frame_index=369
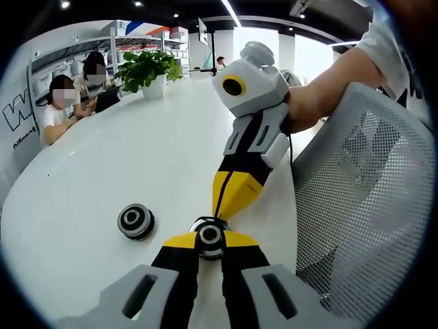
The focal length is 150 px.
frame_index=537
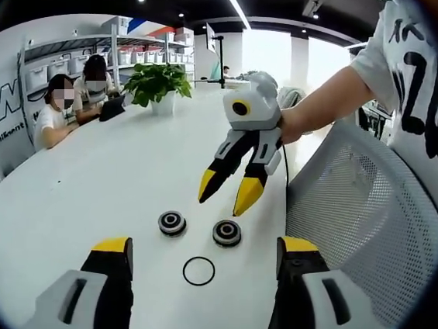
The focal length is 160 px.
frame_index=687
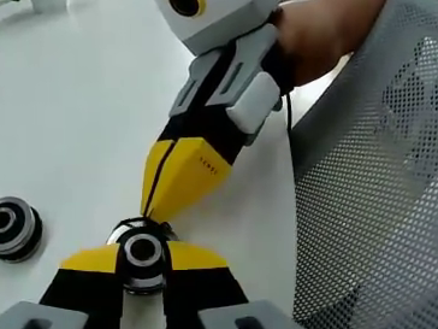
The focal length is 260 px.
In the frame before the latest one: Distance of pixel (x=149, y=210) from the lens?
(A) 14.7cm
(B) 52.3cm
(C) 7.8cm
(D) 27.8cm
(D) 27.8cm

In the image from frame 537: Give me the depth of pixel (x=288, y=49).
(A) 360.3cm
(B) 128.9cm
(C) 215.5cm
(A) 360.3cm

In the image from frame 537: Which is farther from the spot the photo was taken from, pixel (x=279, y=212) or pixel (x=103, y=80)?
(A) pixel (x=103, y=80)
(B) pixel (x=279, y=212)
(A) pixel (x=103, y=80)

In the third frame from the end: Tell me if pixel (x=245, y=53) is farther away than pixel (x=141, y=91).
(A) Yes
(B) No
(B) No

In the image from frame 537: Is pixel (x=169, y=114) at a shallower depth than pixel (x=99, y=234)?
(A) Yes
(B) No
(B) No

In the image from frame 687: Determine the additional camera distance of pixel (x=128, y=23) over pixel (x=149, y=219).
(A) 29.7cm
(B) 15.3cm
(A) 29.7cm

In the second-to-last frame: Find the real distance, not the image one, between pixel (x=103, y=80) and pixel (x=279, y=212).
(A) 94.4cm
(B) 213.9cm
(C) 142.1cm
(C) 142.1cm

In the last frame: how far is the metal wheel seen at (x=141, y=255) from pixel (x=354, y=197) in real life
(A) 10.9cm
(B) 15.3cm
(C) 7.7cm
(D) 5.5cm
(B) 15.3cm

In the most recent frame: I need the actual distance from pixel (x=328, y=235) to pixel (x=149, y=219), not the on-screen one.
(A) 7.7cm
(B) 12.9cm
(B) 12.9cm

